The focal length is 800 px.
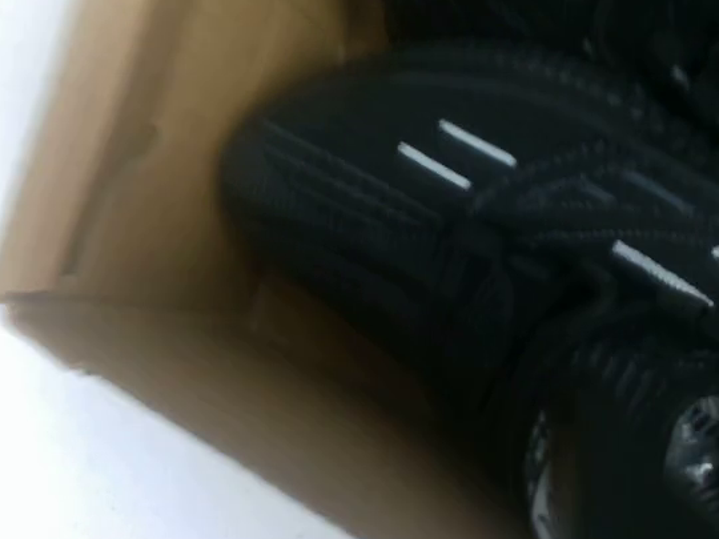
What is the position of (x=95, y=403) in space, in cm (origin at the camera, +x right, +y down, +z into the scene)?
(-12.2, 6.2, 37.1)

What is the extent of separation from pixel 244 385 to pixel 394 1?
5.13 inches

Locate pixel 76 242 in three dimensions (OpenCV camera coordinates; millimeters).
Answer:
(-82, -8, 232)

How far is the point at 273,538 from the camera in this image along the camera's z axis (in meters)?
0.327

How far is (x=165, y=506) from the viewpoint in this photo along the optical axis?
0.350 metres

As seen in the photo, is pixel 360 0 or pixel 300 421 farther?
pixel 360 0

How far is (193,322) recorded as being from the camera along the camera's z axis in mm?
290

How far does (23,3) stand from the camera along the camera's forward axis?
1.373ft

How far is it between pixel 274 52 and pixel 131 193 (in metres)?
0.075

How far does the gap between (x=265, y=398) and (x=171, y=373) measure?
31 mm

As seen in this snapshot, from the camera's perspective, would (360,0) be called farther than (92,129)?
Yes

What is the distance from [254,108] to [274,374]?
9.2 cm

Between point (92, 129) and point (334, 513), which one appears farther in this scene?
point (92, 129)

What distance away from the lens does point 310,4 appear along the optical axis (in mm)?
287

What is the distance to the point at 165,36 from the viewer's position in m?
0.233

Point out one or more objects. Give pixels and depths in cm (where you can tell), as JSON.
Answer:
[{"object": "shoe", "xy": [474, 248]}, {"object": "box wall", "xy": [141, 208], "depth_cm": 24.9}]

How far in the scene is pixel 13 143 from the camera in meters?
0.411

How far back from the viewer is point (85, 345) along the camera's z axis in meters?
0.225
